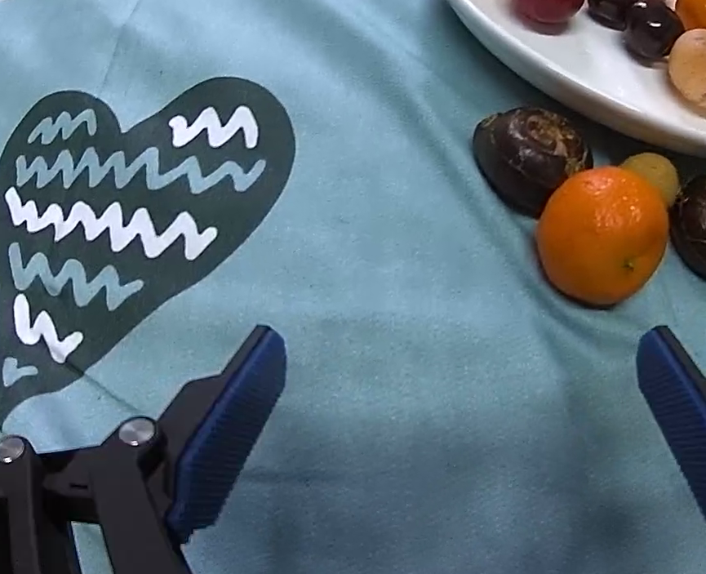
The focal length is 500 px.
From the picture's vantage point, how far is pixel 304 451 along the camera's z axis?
14.2cm

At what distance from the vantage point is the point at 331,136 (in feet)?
0.627

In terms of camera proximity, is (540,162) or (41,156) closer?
(540,162)

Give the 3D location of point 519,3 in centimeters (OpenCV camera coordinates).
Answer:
(7.8, -13.7, 20.6)

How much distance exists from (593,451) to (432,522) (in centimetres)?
5.4

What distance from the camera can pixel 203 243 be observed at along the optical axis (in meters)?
0.170

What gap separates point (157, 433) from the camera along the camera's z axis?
0.083 m

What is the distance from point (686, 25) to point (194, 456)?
30.6 centimetres

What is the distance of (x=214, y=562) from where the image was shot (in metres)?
0.127

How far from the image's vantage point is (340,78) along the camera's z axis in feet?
0.671

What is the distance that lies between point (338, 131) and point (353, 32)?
6.3 cm

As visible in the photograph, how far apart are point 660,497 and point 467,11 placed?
0.197m

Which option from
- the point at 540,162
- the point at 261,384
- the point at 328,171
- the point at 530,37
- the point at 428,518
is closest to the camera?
the point at 261,384

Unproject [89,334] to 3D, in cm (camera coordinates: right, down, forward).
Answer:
(-9.2, 2.0, 15.7)

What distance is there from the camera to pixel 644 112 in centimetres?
15.3

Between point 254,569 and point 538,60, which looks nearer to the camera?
point 254,569

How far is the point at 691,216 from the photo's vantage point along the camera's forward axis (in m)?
0.158

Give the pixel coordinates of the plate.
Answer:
(583, 67)
